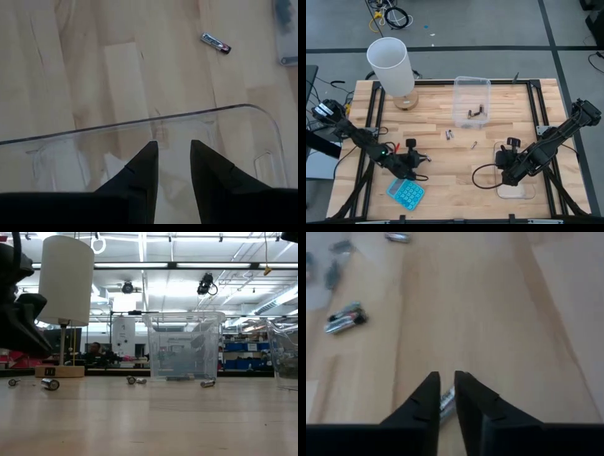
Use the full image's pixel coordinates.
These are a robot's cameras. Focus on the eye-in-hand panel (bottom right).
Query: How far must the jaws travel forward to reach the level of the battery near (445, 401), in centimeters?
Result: around 2.6 centimeters
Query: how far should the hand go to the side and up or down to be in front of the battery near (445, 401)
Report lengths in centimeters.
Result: right by 0.4 centimeters; down by 3.2 centimeters
